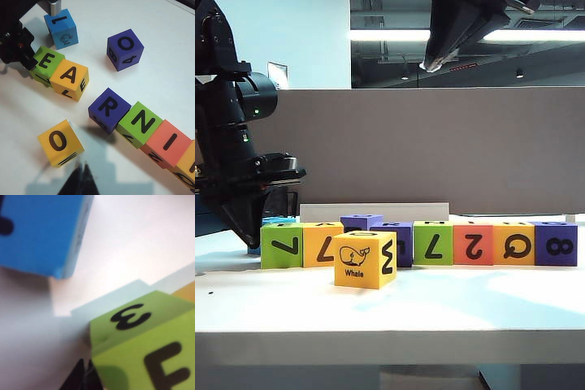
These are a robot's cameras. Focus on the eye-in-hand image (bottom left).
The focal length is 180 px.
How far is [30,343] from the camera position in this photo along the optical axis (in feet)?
0.411

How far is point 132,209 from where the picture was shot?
0.377 feet

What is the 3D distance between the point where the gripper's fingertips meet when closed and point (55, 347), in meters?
0.039

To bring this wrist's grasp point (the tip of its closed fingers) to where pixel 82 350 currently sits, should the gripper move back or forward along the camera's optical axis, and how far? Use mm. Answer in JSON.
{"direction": "forward", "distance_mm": 33}

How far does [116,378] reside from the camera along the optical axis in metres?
0.077

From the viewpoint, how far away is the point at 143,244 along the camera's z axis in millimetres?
119

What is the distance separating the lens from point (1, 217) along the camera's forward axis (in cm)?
6.6

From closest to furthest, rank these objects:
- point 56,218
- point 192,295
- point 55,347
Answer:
point 56,218, point 192,295, point 55,347

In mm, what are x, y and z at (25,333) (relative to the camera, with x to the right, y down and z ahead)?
(-47, 27, 124)

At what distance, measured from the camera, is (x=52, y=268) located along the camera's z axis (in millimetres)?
69

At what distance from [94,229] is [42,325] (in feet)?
0.233

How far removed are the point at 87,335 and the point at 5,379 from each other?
0.063m

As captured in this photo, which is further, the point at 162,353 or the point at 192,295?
the point at 192,295

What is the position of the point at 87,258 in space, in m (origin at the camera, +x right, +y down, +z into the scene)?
(-0.006, -0.022, 0.119)

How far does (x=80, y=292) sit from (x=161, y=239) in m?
0.062

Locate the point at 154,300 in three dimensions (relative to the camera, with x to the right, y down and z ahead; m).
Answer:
(0.033, 0.005, 0.104)

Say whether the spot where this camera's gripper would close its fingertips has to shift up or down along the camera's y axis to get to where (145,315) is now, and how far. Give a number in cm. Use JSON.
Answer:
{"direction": "up", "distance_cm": 2.7}

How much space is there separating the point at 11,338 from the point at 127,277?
8.7 cm

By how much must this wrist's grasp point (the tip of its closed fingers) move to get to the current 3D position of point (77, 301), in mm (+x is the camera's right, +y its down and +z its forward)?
(-7, -32, 27)

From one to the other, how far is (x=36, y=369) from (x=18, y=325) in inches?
1.32

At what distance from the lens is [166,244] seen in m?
0.119

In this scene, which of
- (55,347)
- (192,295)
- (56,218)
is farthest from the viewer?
(55,347)

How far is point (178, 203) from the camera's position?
4.55 inches

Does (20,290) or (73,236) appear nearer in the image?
(73,236)

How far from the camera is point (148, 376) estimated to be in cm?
7.7

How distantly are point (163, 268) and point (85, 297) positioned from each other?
5.5 centimetres
